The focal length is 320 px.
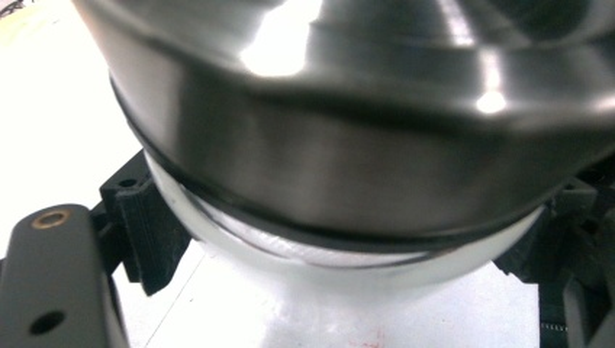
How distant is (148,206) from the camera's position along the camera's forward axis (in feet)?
0.246

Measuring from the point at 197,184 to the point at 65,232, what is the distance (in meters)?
0.029

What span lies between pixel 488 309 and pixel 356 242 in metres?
0.176

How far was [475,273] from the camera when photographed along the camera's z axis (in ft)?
0.661

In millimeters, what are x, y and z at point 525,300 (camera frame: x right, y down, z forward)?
(135, 78, 193)

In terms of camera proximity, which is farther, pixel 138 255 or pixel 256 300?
pixel 256 300

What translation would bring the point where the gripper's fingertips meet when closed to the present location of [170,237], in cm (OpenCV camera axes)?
(-4.2, 2.2, -2.3)

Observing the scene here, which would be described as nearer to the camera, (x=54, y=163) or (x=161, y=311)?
(x=161, y=311)

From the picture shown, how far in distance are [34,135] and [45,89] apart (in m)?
0.060

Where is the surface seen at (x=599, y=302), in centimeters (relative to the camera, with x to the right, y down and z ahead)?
(5.9, 2.6, 6.4)

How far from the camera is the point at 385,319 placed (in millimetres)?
183

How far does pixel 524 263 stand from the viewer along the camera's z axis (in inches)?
3.10

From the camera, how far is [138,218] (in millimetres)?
74

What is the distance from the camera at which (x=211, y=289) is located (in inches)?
7.42

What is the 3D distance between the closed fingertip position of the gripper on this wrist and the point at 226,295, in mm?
122

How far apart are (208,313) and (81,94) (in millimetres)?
237

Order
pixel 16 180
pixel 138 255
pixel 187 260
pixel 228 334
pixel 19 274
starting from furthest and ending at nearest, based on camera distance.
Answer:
pixel 16 180 > pixel 187 260 > pixel 228 334 > pixel 138 255 > pixel 19 274

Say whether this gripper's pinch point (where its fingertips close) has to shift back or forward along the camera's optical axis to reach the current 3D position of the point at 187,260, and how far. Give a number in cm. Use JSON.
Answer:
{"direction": "forward", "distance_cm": 9.1}

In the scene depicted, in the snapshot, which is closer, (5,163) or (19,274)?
(19,274)

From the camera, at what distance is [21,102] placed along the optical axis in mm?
275

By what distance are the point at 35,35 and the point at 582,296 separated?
1.565 feet

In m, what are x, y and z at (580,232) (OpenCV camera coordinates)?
(0.062, 0.013, 0.071)

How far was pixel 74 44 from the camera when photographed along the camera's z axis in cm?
33.1

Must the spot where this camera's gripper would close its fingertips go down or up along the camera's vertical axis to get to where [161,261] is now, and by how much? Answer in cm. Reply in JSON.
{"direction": "down", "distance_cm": 2.7}

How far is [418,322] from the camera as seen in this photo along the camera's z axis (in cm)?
18.2

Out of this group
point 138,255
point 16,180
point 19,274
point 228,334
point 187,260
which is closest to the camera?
point 19,274
